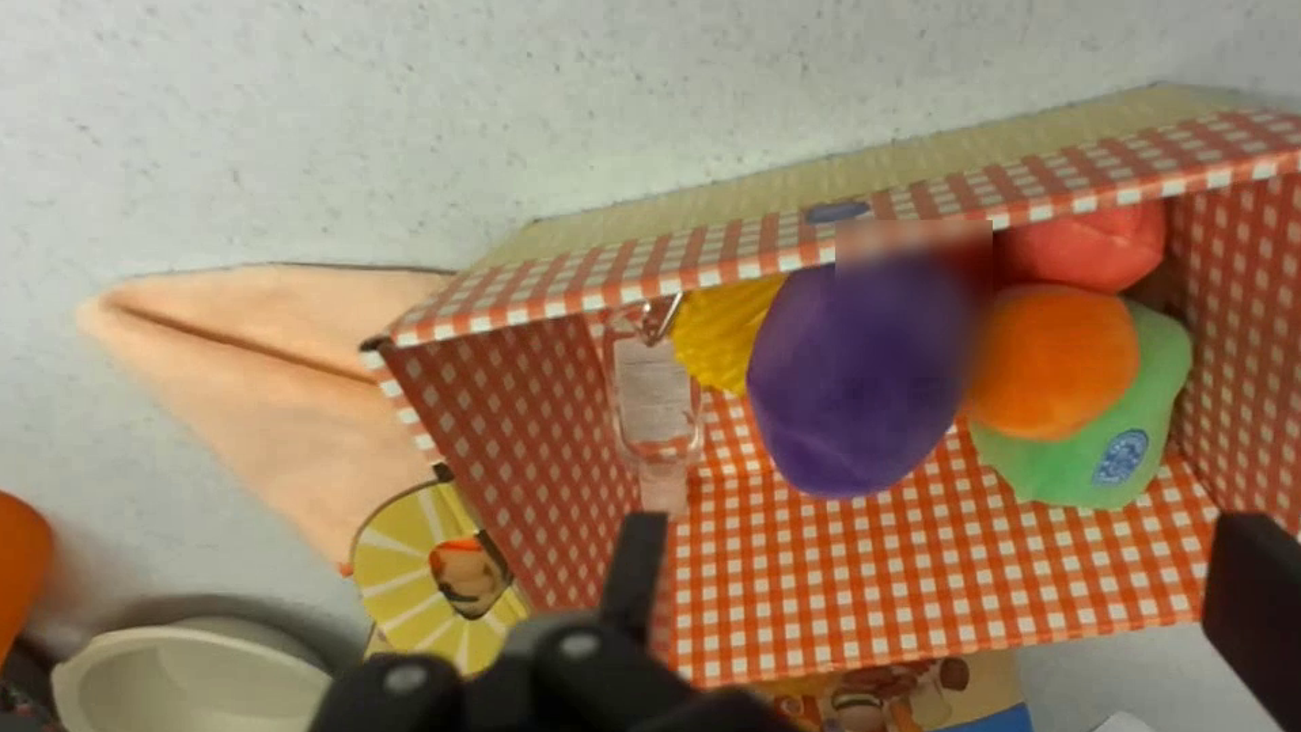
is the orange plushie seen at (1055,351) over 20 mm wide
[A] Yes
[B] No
A
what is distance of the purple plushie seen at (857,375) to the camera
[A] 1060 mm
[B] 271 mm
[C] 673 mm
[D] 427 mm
B
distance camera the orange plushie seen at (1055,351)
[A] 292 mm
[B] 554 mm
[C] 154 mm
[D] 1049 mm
A
